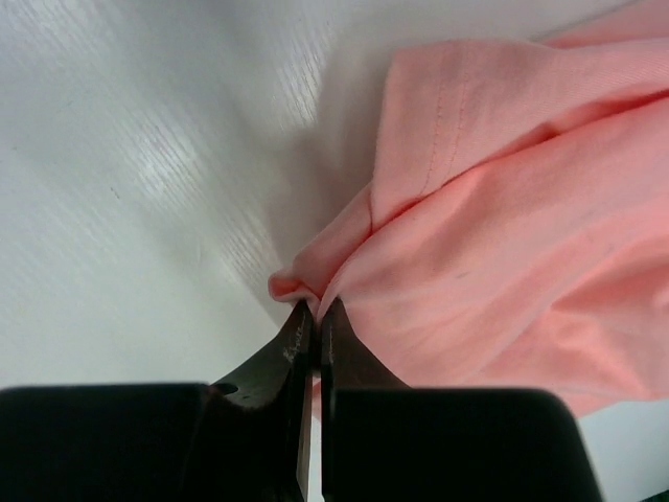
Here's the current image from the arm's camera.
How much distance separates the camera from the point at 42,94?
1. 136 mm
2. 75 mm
1. 136 mm
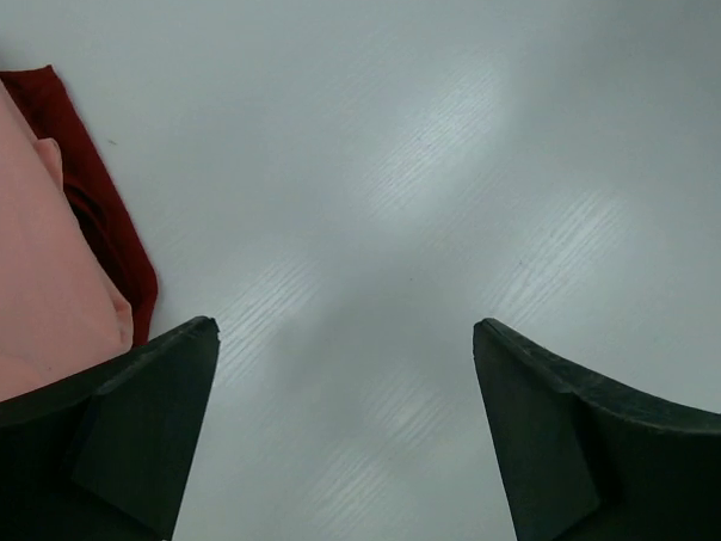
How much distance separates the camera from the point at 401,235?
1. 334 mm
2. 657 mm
1. 334 mm
